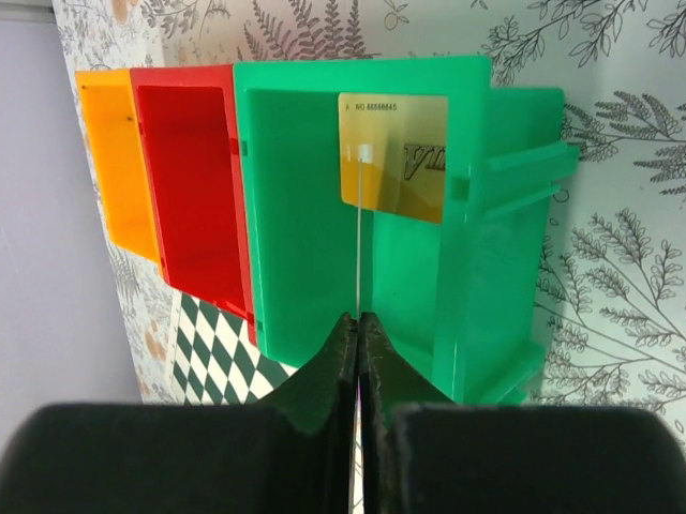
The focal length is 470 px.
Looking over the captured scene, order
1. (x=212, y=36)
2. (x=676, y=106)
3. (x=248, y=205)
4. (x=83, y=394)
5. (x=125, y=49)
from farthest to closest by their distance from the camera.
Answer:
1. (x=83, y=394)
2. (x=125, y=49)
3. (x=212, y=36)
4. (x=248, y=205)
5. (x=676, y=106)

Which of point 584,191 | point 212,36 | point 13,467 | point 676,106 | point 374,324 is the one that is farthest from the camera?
point 212,36

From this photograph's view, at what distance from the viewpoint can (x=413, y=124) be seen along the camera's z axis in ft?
0.634

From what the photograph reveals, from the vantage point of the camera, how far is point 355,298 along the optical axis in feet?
0.891

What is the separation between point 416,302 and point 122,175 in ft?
0.932

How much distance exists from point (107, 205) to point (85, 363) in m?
0.568

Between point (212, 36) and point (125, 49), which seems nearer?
point (212, 36)

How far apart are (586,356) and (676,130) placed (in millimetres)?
96

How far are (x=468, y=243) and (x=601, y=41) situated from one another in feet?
0.314

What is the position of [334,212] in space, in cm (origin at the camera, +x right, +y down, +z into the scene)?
(-0.4, -2.3, 24.2)

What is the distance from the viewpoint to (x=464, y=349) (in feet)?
0.480

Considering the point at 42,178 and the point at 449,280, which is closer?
the point at 449,280

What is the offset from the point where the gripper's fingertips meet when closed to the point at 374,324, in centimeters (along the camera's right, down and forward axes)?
(0.3, -0.1, -2.1)

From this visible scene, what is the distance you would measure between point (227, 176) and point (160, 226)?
57 mm

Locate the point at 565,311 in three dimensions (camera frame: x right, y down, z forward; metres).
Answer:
(0.096, 0.023, 0.196)

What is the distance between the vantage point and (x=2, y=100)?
67.8 centimetres

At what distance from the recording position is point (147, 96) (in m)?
0.281

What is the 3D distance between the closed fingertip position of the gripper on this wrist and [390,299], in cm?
12.4

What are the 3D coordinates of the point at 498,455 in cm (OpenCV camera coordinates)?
(1.1, 1.3, 3.1)

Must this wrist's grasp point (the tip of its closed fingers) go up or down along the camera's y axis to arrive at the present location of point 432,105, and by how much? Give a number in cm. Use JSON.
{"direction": "up", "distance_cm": 8.0}

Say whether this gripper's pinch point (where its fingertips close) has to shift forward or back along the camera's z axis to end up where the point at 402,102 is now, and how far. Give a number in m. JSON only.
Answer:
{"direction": "forward", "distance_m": 0.045}

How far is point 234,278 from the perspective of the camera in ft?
1.156

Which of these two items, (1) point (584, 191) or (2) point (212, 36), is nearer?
(1) point (584, 191)

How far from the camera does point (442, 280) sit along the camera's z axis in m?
0.142

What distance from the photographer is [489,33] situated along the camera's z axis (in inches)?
7.50

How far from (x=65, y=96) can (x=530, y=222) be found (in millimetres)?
777

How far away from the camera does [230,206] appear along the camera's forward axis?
1.104ft
